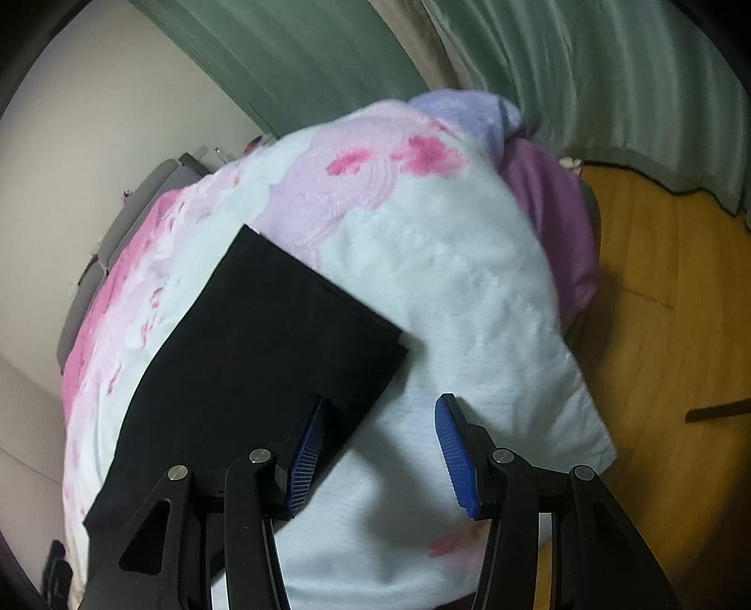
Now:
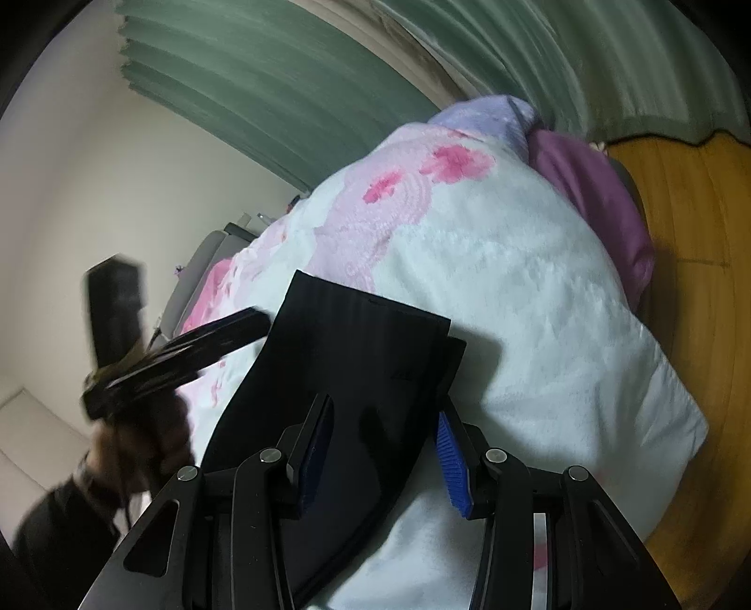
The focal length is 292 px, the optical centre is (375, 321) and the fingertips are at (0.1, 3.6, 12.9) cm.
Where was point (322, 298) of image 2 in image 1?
[264, 260]
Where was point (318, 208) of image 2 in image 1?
[278, 163]
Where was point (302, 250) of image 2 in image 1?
[252, 203]
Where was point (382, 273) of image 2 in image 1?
[329, 251]
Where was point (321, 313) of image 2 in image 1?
[261, 275]
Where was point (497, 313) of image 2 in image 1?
[434, 315]
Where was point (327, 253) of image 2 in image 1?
[278, 214]
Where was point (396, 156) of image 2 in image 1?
[371, 132]
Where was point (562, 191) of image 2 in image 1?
[524, 204]
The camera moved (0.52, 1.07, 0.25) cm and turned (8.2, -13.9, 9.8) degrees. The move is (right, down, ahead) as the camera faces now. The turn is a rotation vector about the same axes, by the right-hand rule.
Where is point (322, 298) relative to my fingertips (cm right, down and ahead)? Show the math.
In image 1: (264, 260)
Lens distortion: too large to triangulate
Estimated depth ~ 18.0 cm
Right of the camera = (x - centre x) * depth / focal length = (322 - 375) * 18.0 / 292 = -3.3 cm
Down from the camera = (y - centre y) * depth / focal length = (298 - 321) * 18.0 / 292 = -1.4 cm
From the fingertips = (right, down, depth) - fingertips = (-3.3, -1.4, 18.0) - (0.1, 3.6, 12.9) = (-3.4, -5.0, 5.1) cm
Is that point where the fingertips would close? no
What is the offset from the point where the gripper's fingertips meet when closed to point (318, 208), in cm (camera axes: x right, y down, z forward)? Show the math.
In image 1: (278, 163)
Lens distortion: too large to triangulate
Estimated depth ~ 26.8 cm
Right of the camera ~ -5.6 cm
Down from the camera ~ -11.2 cm
From the fingertips = (right, down, depth) - fingertips = (-5.6, -11.2, 26.8) - (0.1, 3.6, 12.9) = (-5.7, -14.8, 13.9) cm
Is that point where the fingertips would close? no
